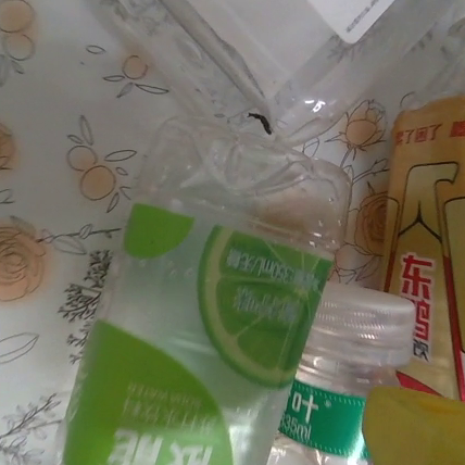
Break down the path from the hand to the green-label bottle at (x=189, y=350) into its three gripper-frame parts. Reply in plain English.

The green-label bottle at (x=189, y=350) is 0.3 cm right, 0.7 cm up and 1.2 cm forward.

